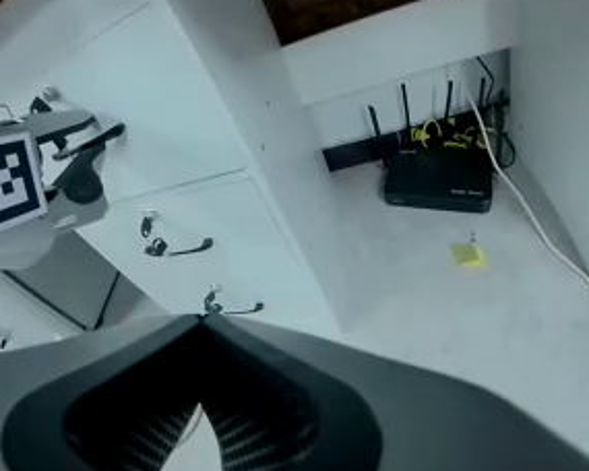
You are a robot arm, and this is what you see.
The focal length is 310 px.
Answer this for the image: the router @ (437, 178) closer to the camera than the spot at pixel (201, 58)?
No.
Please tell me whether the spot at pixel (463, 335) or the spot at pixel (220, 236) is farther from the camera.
The spot at pixel (463, 335).
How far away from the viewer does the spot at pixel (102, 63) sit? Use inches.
7.9 inches.
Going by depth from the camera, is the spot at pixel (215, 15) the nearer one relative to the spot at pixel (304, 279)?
Yes.
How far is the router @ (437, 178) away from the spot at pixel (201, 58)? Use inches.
26.7 inches.
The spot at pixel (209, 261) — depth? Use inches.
17.4 inches.
